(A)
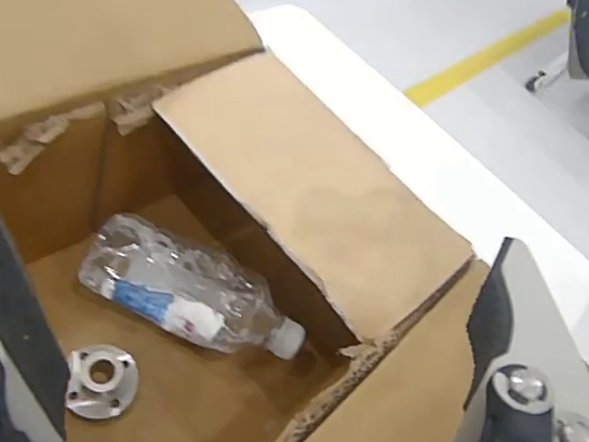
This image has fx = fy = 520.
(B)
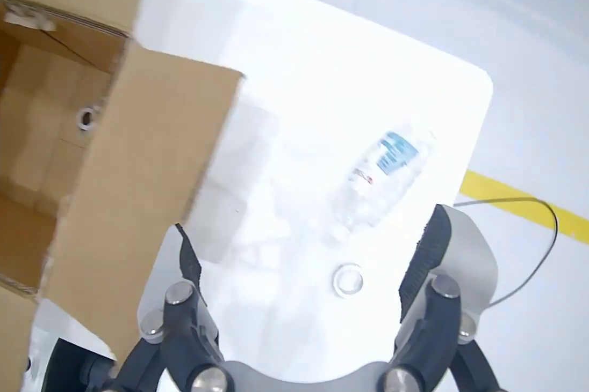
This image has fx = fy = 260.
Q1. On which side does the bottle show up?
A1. Right

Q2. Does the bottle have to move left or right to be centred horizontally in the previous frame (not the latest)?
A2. Right

